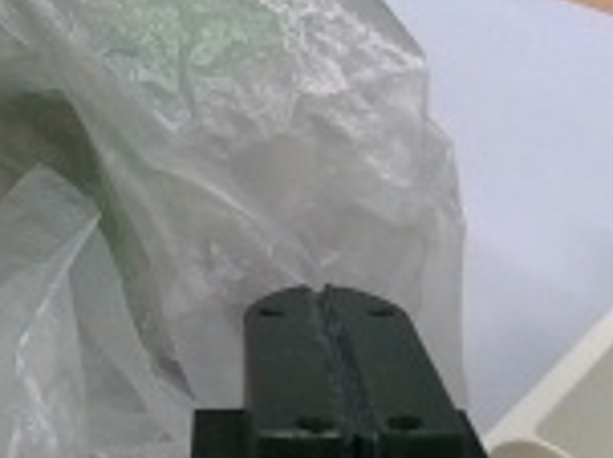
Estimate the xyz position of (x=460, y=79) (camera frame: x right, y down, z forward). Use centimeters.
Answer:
(6.5, -6.3, 38.8)

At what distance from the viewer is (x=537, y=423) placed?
142 mm

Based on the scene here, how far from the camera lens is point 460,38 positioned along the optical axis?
0.415 m

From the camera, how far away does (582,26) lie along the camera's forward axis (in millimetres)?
430

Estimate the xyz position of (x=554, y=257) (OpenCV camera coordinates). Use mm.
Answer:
(81, 10, 299)

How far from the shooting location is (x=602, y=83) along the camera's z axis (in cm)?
39.0

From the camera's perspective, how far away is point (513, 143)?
1.151 feet

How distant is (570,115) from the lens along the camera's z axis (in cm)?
36.8

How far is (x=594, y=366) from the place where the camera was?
0.153 meters

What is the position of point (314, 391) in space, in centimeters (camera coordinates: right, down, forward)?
(0.1, 1.6, 8.8)

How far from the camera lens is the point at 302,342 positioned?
102 millimetres

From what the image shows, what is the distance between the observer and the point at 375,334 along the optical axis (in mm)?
104

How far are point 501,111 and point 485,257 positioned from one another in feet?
0.309
